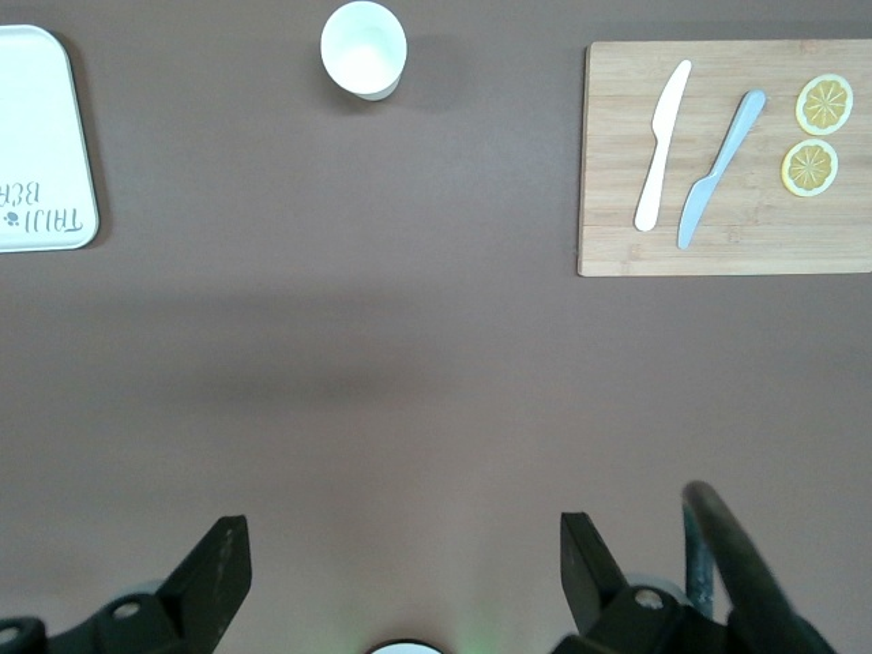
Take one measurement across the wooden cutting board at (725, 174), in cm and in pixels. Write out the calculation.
Physical span ≈ 23.8 cm
Edges: (724, 41), (726, 274)
Span in pixels = √((726 - 724)² + (274 - 41)²) = 233 px
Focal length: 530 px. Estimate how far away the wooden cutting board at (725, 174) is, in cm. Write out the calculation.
Depth = focal length × physical span / span in pixels = 530 × 23.8 / 233 = 54.1 cm
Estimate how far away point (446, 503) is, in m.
0.642
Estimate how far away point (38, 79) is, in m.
0.536
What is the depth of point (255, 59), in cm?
53.9
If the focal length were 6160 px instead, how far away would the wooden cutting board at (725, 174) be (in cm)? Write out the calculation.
Depth = focal length × physical span / span in pixels = 6160 × 23.8 / 233 = 629.2 cm
